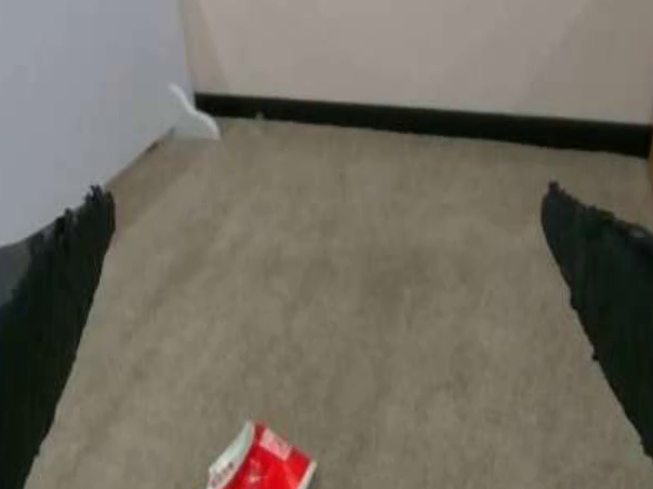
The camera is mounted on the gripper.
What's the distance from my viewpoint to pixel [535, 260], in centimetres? Estimated at 90.1 centimetres.
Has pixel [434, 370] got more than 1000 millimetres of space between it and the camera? nope
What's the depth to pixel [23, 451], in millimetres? 83 millimetres from the camera.
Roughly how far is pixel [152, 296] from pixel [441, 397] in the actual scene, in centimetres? The distance is about 50.0 centimetres.
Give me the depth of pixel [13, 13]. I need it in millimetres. 909 millimetres or so.
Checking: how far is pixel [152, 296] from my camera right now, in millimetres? Its depth is about 900 millimetres.
